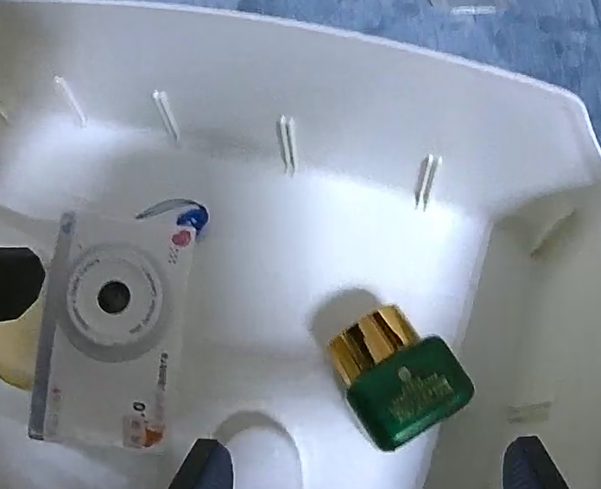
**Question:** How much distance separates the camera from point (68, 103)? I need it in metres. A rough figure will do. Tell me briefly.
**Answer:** Relative to the camera, point (68, 103) sits at a depth of 0.24 metres.

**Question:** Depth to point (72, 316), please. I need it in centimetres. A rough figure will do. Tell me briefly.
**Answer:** Point (72, 316) has a depth from the camera of 18 centimetres.

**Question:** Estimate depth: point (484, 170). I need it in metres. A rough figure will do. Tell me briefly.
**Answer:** The camera is separated from point (484, 170) by 0.19 metres.

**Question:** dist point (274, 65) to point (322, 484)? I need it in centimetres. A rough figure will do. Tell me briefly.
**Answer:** The estimated distance from point (322, 484) to point (274, 65) is 15 centimetres.

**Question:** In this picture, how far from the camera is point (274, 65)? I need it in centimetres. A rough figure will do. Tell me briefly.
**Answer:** Point (274, 65) appears at a camera distance of 18 centimetres.

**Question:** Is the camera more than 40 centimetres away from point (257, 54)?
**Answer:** No.

